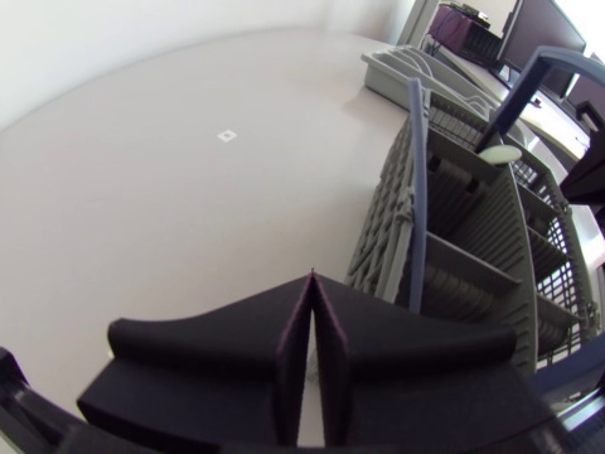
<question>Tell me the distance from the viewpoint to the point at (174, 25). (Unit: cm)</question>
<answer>37.5 cm, roughly.</answer>
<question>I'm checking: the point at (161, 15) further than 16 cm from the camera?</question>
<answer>yes</answer>
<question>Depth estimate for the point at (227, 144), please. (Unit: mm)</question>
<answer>282 mm, roughly.</answer>
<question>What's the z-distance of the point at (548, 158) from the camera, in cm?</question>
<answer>The depth is 55.5 cm.</answer>
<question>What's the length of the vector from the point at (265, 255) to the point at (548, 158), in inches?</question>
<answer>They're about 31.9 in apart.</answer>
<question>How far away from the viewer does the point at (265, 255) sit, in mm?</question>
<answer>Somewhere near 219 mm.</answer>
